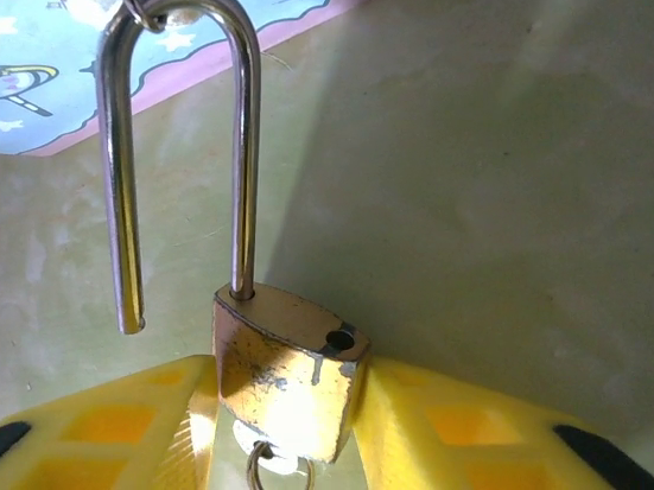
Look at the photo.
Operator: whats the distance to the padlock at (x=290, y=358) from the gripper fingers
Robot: Approx. 16mm
